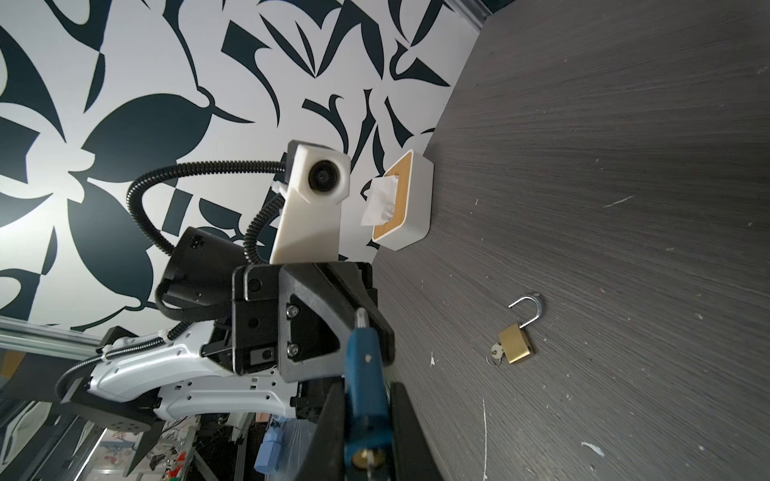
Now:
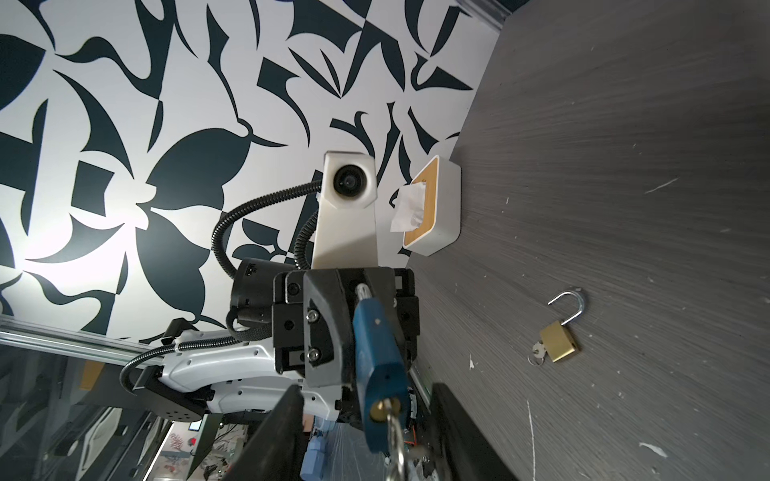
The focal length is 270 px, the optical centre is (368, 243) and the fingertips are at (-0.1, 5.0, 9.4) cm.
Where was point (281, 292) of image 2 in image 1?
[241, 289]
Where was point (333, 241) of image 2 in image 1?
[299, 233]
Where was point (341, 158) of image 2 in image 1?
[317, 152]
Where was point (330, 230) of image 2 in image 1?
[297, 222]
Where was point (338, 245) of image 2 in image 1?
[303, 237]
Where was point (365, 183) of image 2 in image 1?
[338, 179]
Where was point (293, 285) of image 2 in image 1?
[254, 281]
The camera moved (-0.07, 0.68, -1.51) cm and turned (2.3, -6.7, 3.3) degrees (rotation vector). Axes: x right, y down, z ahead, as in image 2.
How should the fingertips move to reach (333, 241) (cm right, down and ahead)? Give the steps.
Match in image 1: (299, 233)
Lens distortion: small
Corrected for the turn = (299, 233) rotated by (-2.3, 6.7, -3.3) degrees = (332, 247)
Shift in y = 247 - 241 = 6 px, too small to triangulate
Depth ≈ 18.7 cm
Right of the camera = (x - centre x) · depth / focal length = (333 - 368) · 18.7 / 270 = -2.4 cm
Down from the camera = (y - centre y) · depth / focal length = (241 - 243) · 18.7 / 270 = -0.1 cm
Offset = (right, down, depth) - fingertips = (-2.4, -0.1, 18.7) - (-0.1, 5.0, 9.4) = (-2.3, -5.1, 9.3) cm
Is that point where the fingertips would close? no
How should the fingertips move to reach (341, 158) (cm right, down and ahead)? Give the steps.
Match in image 1: (317, 152)
Lens distortion: small
Corrected for the turn = (317, 152) rotated by (-2.3, 6.7, -3.3) degrees = (345, 167)
Shift in y = 167 - 158 = 9 px, too small to triangulate
Depth ≈ 16.8 cm
Right of the camera ≈ -1.7 cm
Down from the camera ≈ -5.0 cm
Offset = (right, down, depth) - fingertips = (-1.7, -5.0, 16.8) - (-0.1, 5.0, 9.4) = (-1.6, -10.0, 7.4) cm
Is that point where the fingertips would close? no
